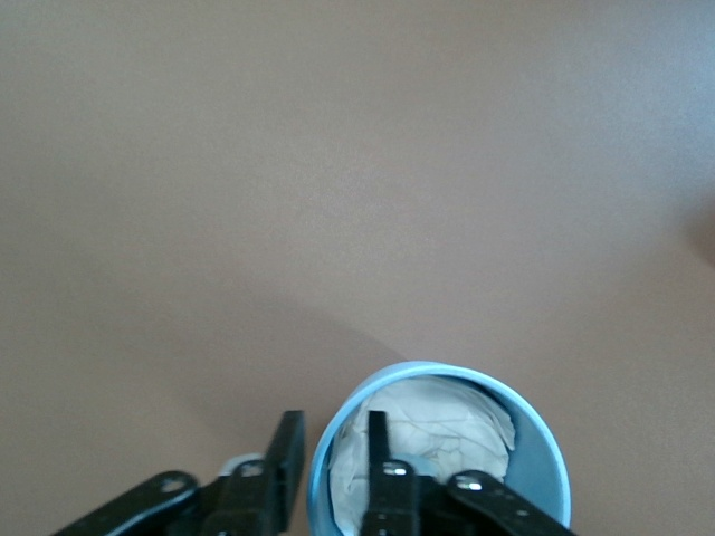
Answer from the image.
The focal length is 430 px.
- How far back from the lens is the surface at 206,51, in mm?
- about 256 mm
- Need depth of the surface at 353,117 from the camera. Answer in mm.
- about 249 mm
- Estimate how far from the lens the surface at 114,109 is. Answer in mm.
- about 253 mm
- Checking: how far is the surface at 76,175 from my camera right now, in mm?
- about 249 mm
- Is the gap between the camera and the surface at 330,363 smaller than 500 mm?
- yes
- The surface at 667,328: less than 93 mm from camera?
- no
